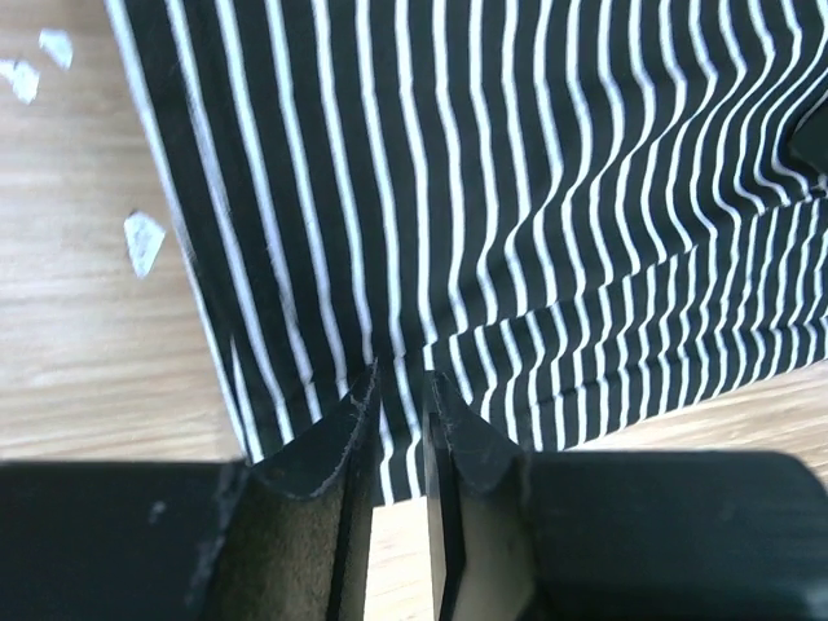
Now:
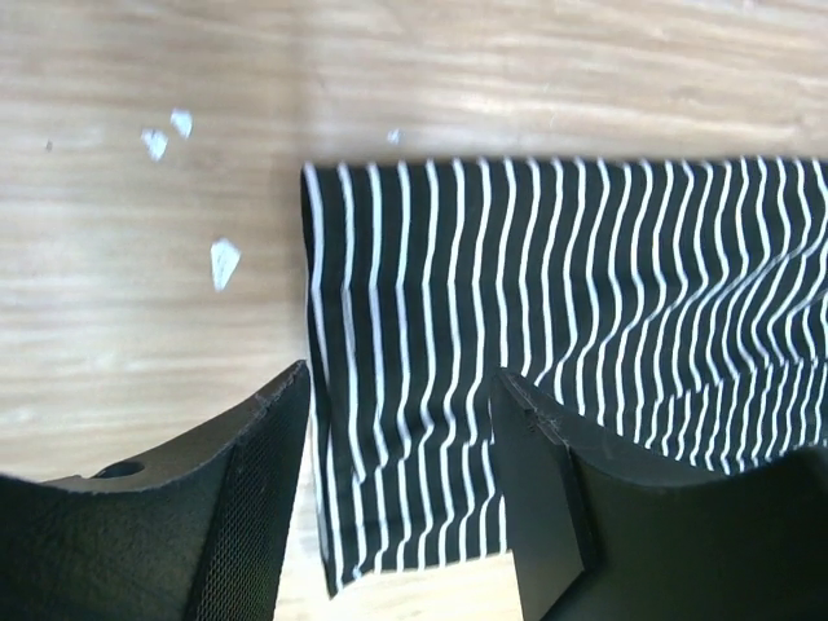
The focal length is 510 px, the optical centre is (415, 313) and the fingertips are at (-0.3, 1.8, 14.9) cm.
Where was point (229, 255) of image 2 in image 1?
[150, 231]
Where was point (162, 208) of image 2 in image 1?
[47, 174]
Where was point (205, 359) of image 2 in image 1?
[132, 364]
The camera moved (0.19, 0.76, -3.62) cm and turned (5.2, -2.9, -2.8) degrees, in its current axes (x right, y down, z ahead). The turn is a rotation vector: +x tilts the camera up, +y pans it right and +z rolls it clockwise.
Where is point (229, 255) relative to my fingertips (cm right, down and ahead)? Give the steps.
Same point in image 1: (150, 231)
Lens distortion: small
Without the rotation = (150, 231) rotated by (-5.2, 2.9, 2.8) degrees = (188, 268)
Shift in x = 188 - 229 = -41 px
Pixels from centre = 188 - 415 = -227 px
Depth = (focal length × move right - pixels from centre × move ahead) / shift = (510 × 0.19 - (-227) × (-3.62)) / (-41) = (96.9 - 821.74) / (-41) = -724.84 / (-41) = 17.7 cm
Right of the camera = (x - centre x) × depth / focal length = (229 - 415) × 17.7 / 510 = -6.5 cm
Down from the camera = (y - centre y) × depth / focal length = (255 - 313) × 17.7 / 510 = -2.0 cm
From the fingertips = (right, down, depth) - fingertips = (-6.5, -2.0, 17.7) - (-0.3, 1.8, 14.9) = (-6.2, -3.8, 2.8) cm
Is that point where the fingertips would close? no
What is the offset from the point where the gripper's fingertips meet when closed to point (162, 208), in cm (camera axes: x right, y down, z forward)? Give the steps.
Same point in image 1: (47, 174)
Lens distortion: small
Without the rotation = (47, 174) rotated by (-5.2, 2.9, 2.8) degrees = (98, 210)
Shift in x = 98 - 162 = -64 px
Pixels from centre = 98 - 415 = -317 px
Depth = (focal length × move right - pixels from centre × move ahead) / shift = (510 × 0.19 - (-317) × (-3.62)) / (-64) = (96.9 - 1147.54) / (-64) = -1050.64 / (-64) = 16.4 cm
Right of the camera = (x - centre x) × depth / focal length = (162 - 415) × 16.4 / 510 = -8.1 cm
Down from the camera = (y - centre y) × depth / focal length = (208 - 313) × 16.4 / 510 = -3.4 cm
From the fingertips = (right, down, depth) - fingertips = (-8.1, -3.4, 16.4) - (-0.3, 1.8, 14.9) = (-7.8, -5.2, 1.5) cm
Is that point where the fingertips would close? no
